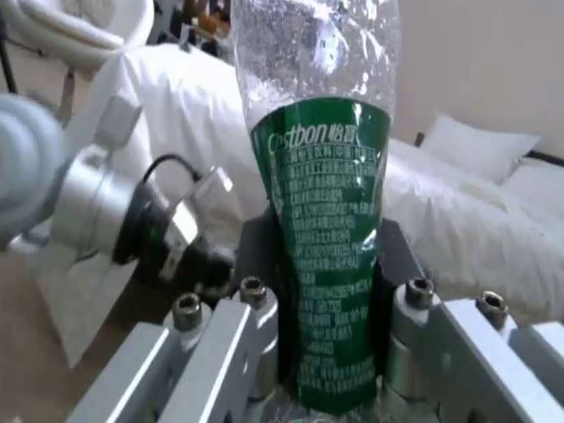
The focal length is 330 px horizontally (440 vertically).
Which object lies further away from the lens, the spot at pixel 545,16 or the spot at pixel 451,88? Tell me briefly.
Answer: The spot at pixel 451,88 is the farther one.
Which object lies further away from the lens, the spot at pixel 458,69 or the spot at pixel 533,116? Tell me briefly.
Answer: The spot at pixel 458,69 is the farther one.
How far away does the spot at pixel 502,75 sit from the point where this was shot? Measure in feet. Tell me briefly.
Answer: Depth: 7.1 feet.
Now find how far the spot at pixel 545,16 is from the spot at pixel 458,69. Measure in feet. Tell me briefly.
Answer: ~2.0 feet
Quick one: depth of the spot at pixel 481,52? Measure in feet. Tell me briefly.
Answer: Around 7.6 feet.
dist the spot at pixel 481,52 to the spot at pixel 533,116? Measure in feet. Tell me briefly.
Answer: It comes to 1.9 feet.
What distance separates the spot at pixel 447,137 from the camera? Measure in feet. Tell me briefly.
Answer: Depth: 7.6 feet.
